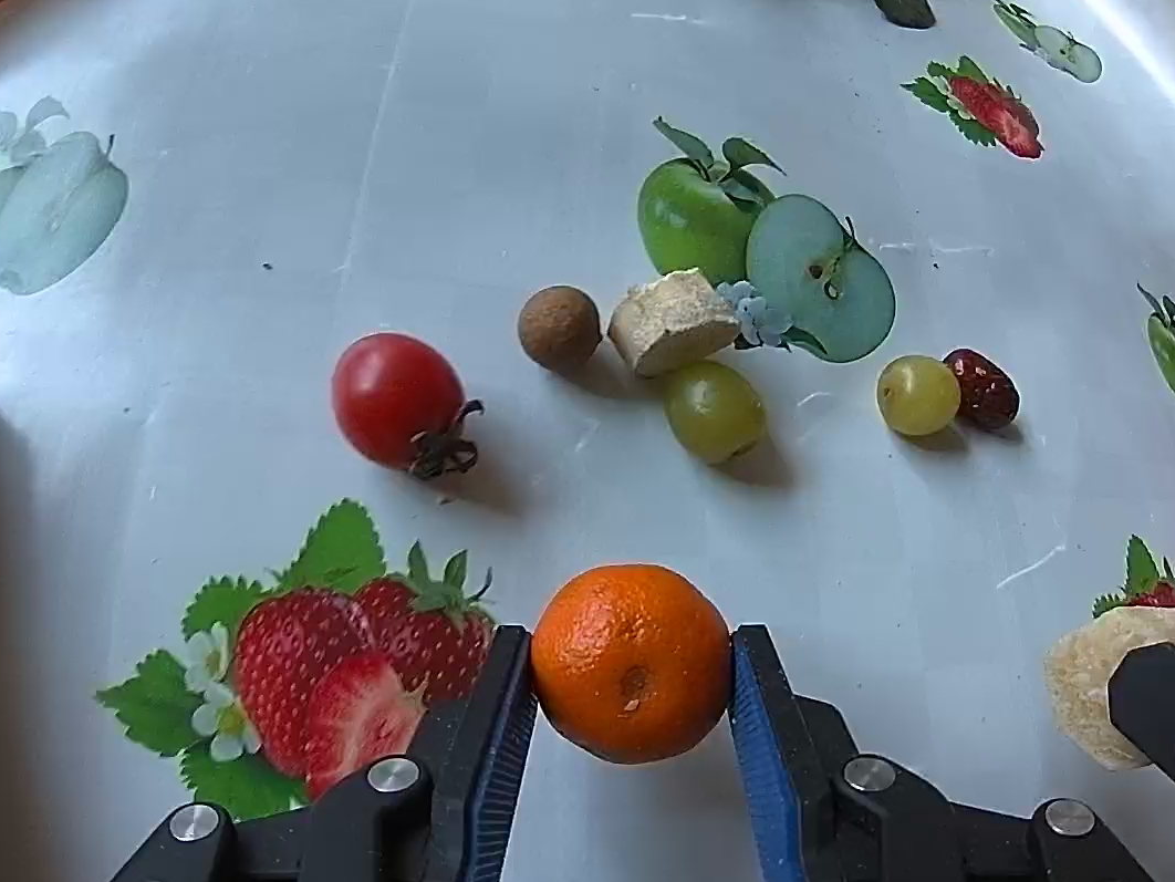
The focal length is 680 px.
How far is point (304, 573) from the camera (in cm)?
14.2
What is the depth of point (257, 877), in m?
0.061
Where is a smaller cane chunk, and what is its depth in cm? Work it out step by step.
Location: (672, 322)
Opposite edges: (615, 347), (724, 300)
Size in pixels = √((724 − 615)² + (347 − 300)²) = 119 px
Actual size ≈ 3.0 cm
Distance = focal length × actual size ÷ size in pixels = 680 × 3.0 ÷ 119 = 17.1 cm
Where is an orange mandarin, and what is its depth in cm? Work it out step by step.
Location: (631, 660)
Opposite edges: (630, 564), (630, 765)
Size in pixels = 765 − 564 = 201 px
Actual size ≈ 3.4 cm
Distance = focal length × actual size ÷ size in pixels = 680 × 3.4 ÷ 201 = 11.5 cm
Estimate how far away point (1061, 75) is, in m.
0.331
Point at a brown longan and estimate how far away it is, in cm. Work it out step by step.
Location: (559, 328)
Opposite edges: (535, 362), (585, 292)
Size in pixels = √((585 − 535)² + (362 − 292)²) = 86 px
Actual size ≈ 2.1 cm
Distance = focal length × actual size ÷ size in pixels = 680 × 2.1 ÷ 86 = 16.6 cm
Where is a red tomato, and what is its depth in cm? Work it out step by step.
Location: (395, 400)
Opposite edges: (388, 466), (427, 345)
Size in pixels = √((427 − 388)² + (466 − 345)²) = 127 px
Actual size ≈ 2.8 cm
Distance = focal length × actual size ÷ size in pixels = 680 × 2.8 ÷ 127 = 15.0 cm
